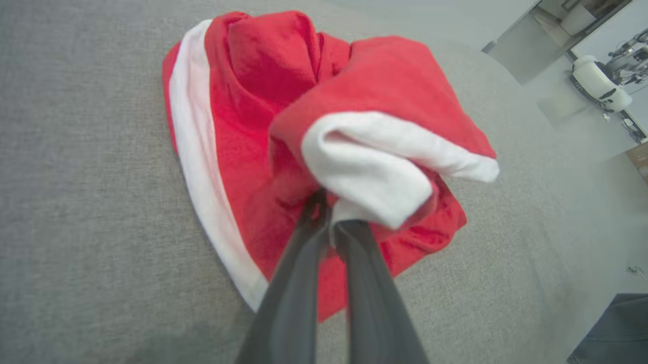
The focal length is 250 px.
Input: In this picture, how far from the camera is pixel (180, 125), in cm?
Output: 13.2 cm
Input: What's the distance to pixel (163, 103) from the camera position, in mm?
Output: 141 mm
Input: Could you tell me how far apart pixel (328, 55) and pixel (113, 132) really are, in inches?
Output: 4.9 in
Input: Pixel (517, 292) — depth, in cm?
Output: 19.9 cm
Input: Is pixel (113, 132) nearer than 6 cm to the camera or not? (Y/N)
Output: N
